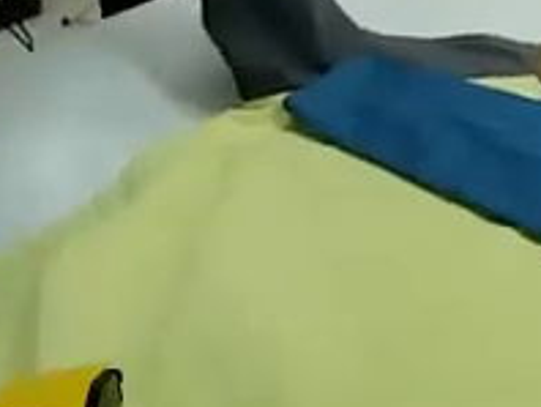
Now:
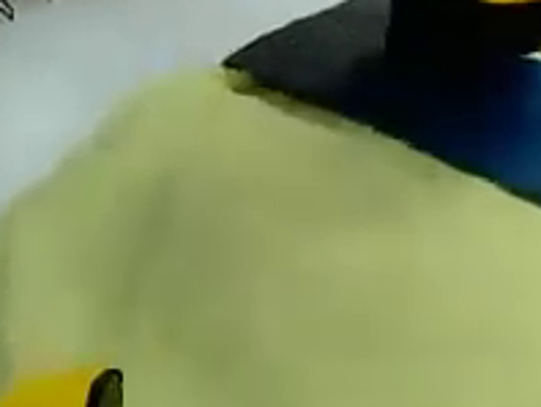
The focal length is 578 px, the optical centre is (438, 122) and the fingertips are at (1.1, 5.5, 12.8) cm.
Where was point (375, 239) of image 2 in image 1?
[401, 281]
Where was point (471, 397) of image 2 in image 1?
out of view
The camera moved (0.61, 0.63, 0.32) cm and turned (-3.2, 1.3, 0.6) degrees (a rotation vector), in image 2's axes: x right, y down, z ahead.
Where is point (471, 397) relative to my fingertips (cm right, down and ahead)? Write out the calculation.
Same point in image 1: out of view, so can't triangulate
Depth ≈ 16.8 cm
Right of the camera ≈ 1.0 cm
Down from the camera ≈ 8.7 cm
Offset = (right, down, depth) − fingertips = (1.0, 8.7, 16.8) − (1.1, 5.5, 12.8) = (-0.1, 3.2, 4.0) cm
If I closed now, would that point be between the fingertips? no
